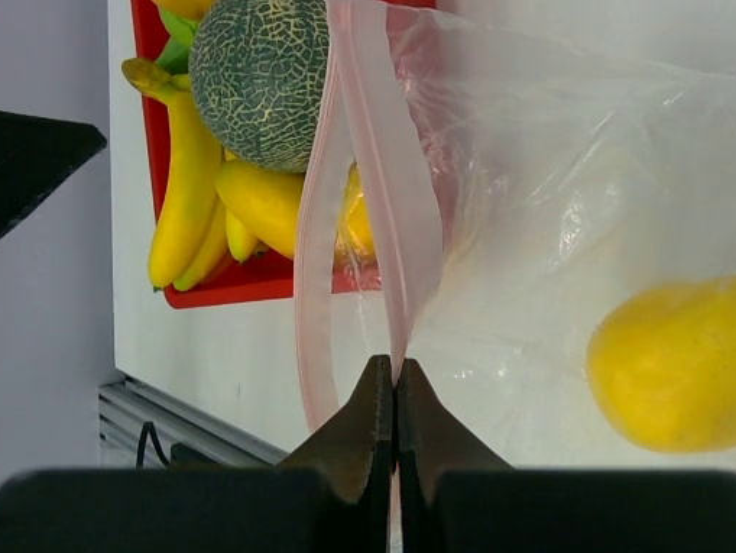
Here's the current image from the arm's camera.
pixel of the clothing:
not found
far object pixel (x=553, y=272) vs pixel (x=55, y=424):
pixel (x=55, y=424)
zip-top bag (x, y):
(x=584, y=190)
